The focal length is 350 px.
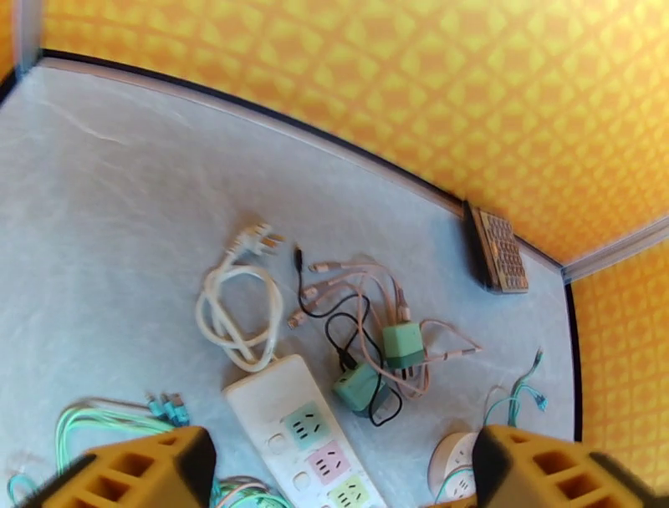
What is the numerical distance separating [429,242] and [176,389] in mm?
377

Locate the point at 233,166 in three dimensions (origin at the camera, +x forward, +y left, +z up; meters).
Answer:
(0.370, 0.116, 0.113)

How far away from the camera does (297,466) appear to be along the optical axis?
0.871 feet

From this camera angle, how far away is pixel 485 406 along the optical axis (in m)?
0.442

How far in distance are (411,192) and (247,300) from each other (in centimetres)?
30.0

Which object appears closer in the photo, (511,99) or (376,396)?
(376,396)

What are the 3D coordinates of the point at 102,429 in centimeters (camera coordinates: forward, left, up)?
(21.8, 19.8, -13.5)

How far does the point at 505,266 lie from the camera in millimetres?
534

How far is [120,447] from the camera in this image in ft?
0.219

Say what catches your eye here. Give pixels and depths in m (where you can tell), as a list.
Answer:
- power strip (293, 427): 0.277 m
- coiled white cord (237, 313)
- calculator (498, 251): 0.537 m

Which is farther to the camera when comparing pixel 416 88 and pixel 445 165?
pixel 445 165

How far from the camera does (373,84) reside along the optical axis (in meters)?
0.390

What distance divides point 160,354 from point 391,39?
39.8 centimetres

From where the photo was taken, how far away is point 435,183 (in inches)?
21.75

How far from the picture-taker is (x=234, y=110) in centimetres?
39.9

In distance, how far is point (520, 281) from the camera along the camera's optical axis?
55.7 centimetres

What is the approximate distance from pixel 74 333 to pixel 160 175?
183 mm

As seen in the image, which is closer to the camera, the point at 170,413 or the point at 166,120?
the point at 170,413
